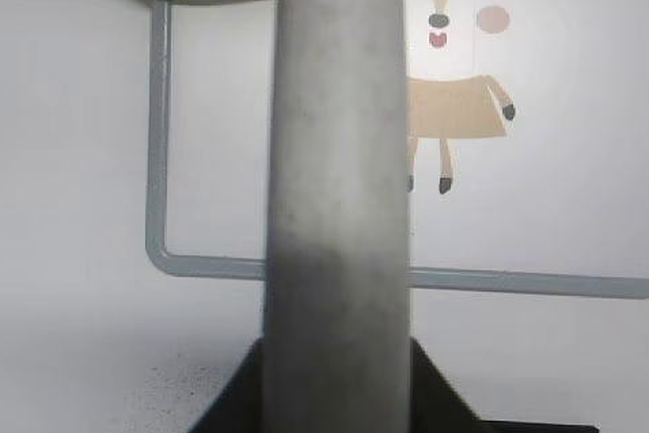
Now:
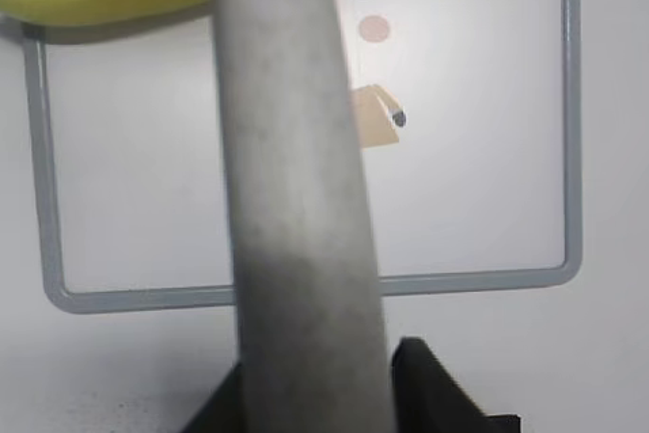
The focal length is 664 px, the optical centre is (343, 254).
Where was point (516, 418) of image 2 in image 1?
[594, 430]
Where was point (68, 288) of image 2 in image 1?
[168, 249]
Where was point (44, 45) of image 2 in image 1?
[171, 7]
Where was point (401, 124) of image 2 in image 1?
[510, 117]
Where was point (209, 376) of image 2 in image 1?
hidden
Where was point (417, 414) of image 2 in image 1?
on the gripper
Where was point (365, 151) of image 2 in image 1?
[470, 142]
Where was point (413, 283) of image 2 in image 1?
[504, 279]
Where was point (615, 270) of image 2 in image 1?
out of view
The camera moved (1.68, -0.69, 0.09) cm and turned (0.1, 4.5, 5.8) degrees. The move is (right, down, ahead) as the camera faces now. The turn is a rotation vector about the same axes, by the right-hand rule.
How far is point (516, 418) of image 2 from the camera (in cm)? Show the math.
In image 1: (594, 430)
Lens distortion: small
Corrected for the turn = (594, 430) rotated by (-0.1, -4.5, -5.8) degrees = (552, 404)
Parallax in x = 552 - 516 = 36 px
Pixels from centre = 552 - 343 = 209 px
Depth = (focal length × move right - pixels from centre × move ahead) / parallax = (664 × 1.68 - 209 × 0.09) / 36 = (1115.52 - 18.81) / 36 = 1096.71 / 36 = 30.5 cm
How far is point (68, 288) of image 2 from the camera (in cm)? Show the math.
In image 1: (168, 249)
Lens distortion: small
Corrected for the turn = (168, 249) rotated by (-0.1, -4.5, -5.8) degrees = (111, 271)
Parallax in x = 111 - 68 = 43 px
Pixels from centre = 111 - 343 = -232 px
Depth = (focal length × move right - pixels from centre × move ahead) / parallax = (664 × 1.68 - (-232) × 0.09) / 43 = (1115.52 - (-20.88)) / 43 = 1136.4 / 43 = 26.4 cm
